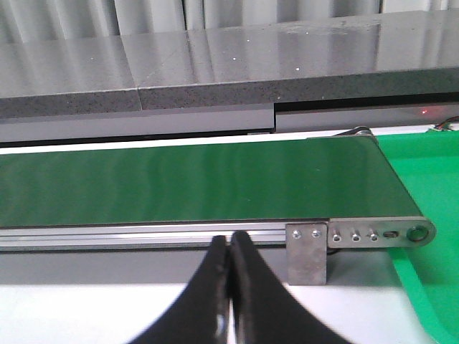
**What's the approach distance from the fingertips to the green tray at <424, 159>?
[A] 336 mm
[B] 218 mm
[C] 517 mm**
[A]

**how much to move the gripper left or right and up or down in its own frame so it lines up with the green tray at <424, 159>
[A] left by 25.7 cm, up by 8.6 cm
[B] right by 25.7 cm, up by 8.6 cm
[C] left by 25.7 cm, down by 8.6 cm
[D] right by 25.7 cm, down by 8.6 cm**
[D]

